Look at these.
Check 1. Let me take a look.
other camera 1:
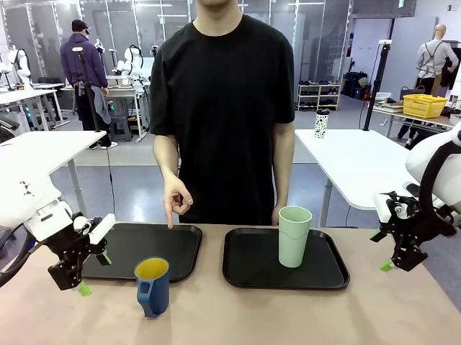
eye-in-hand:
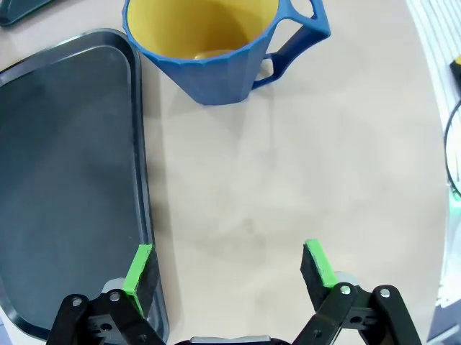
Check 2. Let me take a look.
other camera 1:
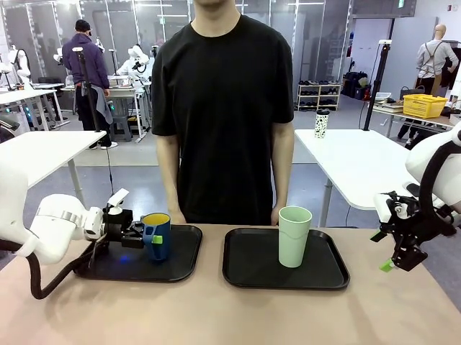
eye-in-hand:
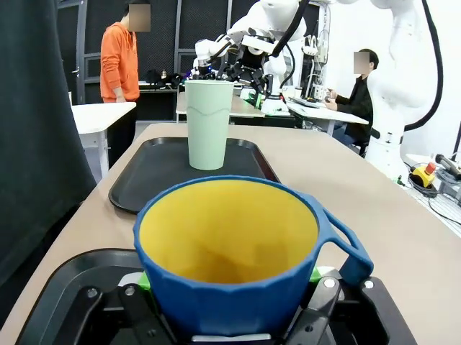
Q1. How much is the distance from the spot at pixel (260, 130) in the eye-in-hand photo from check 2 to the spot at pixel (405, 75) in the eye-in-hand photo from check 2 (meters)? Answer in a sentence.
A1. The straight-line distance between the spot at pixel (260, 130) in the eye-in-hand photo from check 2 and the spot at pixel (405, 75) in the eye-in-hand photo from check 2 is 0.495 metres.

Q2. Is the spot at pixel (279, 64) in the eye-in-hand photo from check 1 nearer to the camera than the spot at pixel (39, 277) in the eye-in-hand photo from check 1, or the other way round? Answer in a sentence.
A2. Of the spot at pixel (39, 277) in the eye-in-hand photo from check 1 and the spot at pixel (279, 64) in the eye-in-hand photo from check 1, the one in front from the camera's view is the spot at pixel (279, 64) in the eye-in-hand photo from check 1.

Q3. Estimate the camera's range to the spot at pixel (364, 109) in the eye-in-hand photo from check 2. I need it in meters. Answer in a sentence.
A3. Looking through the camera, the spot at pixel (364, 109) in the eye-in-hand photo from check 2 is about 2.072 metres away.

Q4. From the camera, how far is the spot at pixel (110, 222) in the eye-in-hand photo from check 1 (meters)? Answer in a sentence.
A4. From where the picture was taken, the spot at pixel (110, 222) in the eye-in-hand photo from check 1 is about 0.221 metres away.

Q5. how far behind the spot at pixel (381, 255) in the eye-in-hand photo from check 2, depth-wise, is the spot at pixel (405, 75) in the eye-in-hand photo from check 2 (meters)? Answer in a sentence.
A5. The range offset of the spot at pixel (405, 75) in the eye-in-hand photo from check 2 beyond the spot at pixel (381, 255) in the eye-in-hand photo from check 2 is 0.327 metres.

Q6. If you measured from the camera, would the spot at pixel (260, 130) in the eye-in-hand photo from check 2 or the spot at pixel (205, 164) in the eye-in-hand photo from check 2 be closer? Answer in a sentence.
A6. Between the spot at pixel (260, 130) in the eye-in-hand photo from check 2 and the spot at pixel (205, 164) in the eye-in-hand photo from check 2, the one more in the foreground is the spot at pixel (205, 164) in the eye-in-hand photo from check 2.

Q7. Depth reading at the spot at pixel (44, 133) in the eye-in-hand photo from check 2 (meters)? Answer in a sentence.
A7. The estimated depth of the spot at pixel (44, 133) in the eye-in-hand photo from check 2 from the camera is 0.287 metres.

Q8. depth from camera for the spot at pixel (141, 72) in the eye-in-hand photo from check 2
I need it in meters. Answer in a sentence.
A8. The spot at pixel (141, 72) in the eye-in-hand photo from check 2 has a depth from the camera of 4.245 metres.

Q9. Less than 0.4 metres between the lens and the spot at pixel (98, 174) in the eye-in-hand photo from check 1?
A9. Yes

